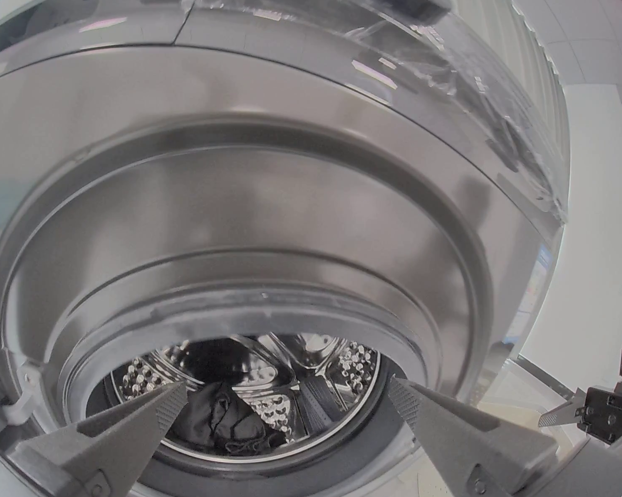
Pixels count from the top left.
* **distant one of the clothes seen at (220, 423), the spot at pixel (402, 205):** the clothes seen at (220, 423)
